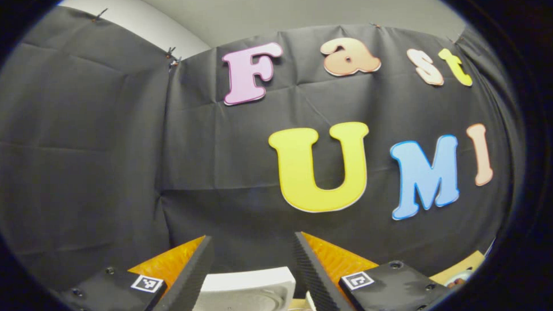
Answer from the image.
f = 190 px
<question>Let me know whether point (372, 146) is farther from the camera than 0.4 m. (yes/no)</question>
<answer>Yes</answer>
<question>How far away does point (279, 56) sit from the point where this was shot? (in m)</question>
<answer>Around 0.775 m</answer>
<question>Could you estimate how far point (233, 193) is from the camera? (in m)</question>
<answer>Around 0.677 m</answer>
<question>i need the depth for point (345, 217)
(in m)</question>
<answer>Around 0.595 m</answer>
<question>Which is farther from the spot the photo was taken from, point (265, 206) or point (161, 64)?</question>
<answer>Point (161, 64)</answer>
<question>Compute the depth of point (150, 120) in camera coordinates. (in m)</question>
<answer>Around 0.698 m</answer>
